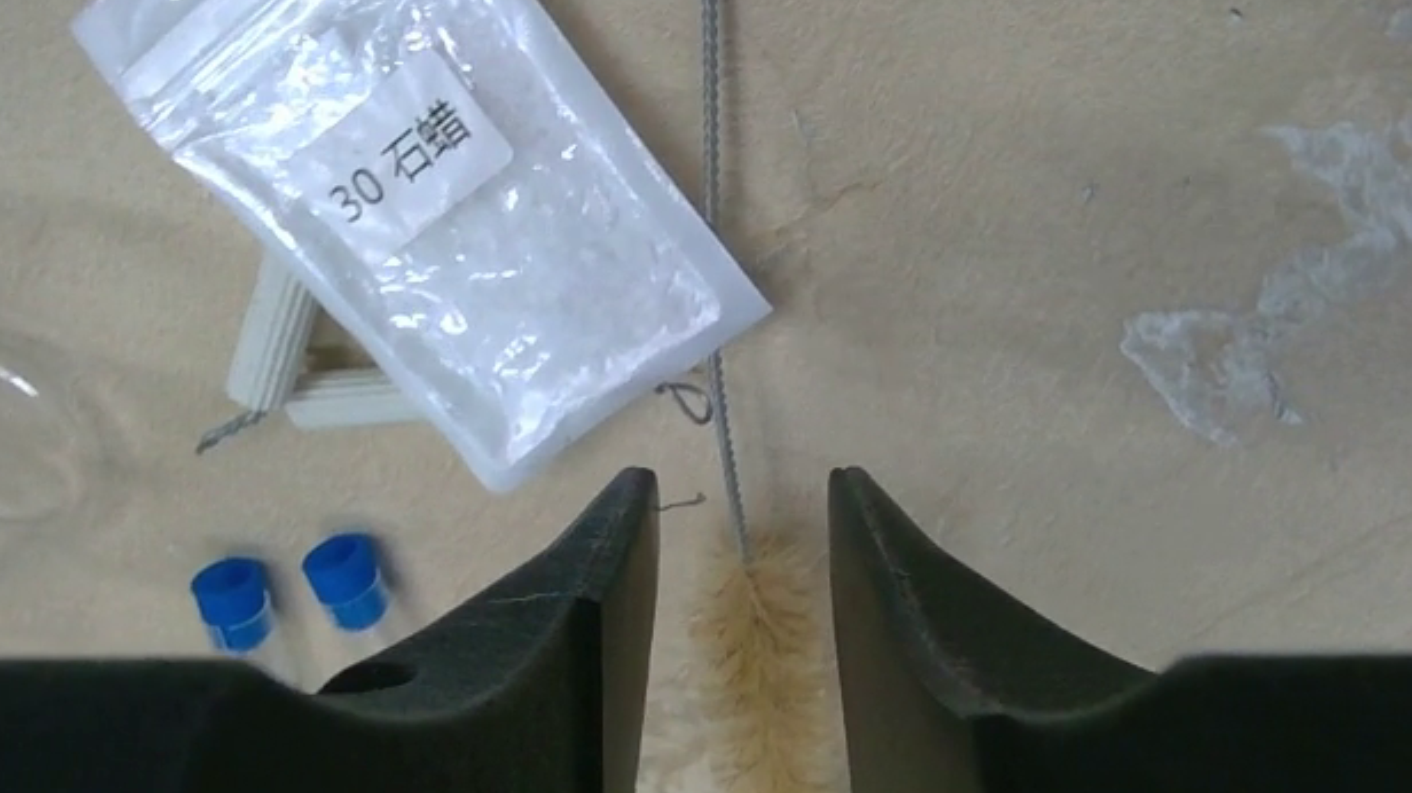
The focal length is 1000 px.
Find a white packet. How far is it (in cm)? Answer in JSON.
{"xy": [351, 74], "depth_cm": 14.6}
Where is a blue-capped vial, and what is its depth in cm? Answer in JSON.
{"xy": [230, 585], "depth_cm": 20.3}
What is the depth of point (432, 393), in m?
0.17
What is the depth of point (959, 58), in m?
0.15
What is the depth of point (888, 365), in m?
0.17
